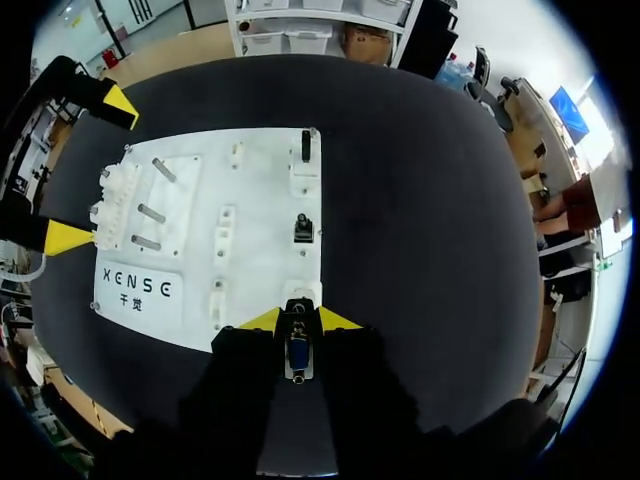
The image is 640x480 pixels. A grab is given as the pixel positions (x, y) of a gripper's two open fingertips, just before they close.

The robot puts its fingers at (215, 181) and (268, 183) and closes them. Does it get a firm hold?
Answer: No

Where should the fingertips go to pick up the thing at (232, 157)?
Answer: [[224, 155], [252, 155]]

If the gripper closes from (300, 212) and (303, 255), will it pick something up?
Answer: Yes

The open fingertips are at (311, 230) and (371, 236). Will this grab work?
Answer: No

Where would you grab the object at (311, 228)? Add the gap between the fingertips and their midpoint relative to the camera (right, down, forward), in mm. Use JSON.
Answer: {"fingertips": [[282, 231], [324, 235]], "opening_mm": 38, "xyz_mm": [-4, 0, 195]}

